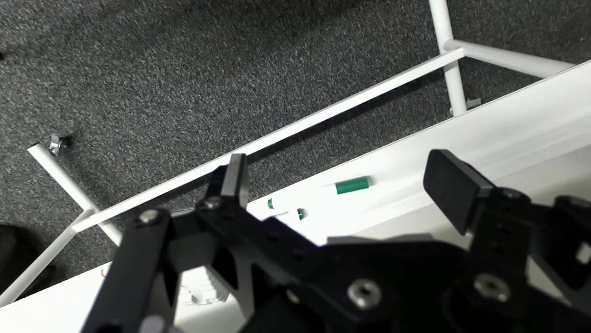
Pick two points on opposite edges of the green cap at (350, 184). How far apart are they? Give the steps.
Real size ≈ 4.5 cm
Endpoints: (336, 188), (368, 181)
Size in pixels = √((368 − 336)² + (188 − 181)²) = 33 px
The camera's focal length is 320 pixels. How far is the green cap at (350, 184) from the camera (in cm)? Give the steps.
Depth = focal length × real size ÷ size in pixels = 320 × 4.5 ÷ 33 = 43.6 cm
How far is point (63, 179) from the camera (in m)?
1.152
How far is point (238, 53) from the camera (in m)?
1.069
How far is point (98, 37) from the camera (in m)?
1.044
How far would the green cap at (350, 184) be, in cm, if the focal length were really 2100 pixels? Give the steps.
Depth = focal length × real size ÷ size in pixels = 2100 × 4.5 ÷ 33 = 286.4 cm
